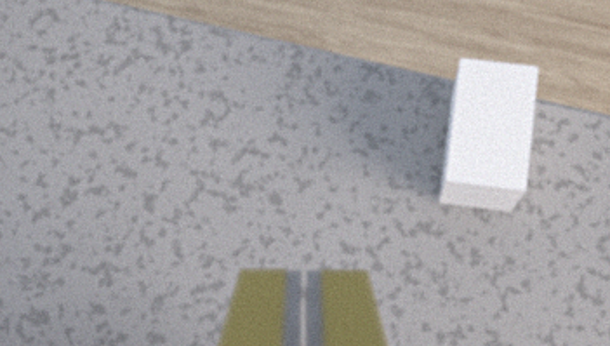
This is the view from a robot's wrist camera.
Of the two, pixel 106,86 and the block seen at 489,134, the one nearest the camera is the block seen at 489,134.
The camera sees pixel 431,282 at a depth of 11.3 inches.
The distance from the camera to pixel 367,146 is 11.9 inches.
The range from the camera to pixel 33,252 is 11.9 inches.
The camera sees pixel 343,119 at a depth of 12.0 inches.
Pixel 4,341 lies at roughly 11.6 inches from the camera.
The distance between the lens and pixel 464,287 is 11.3 inches.
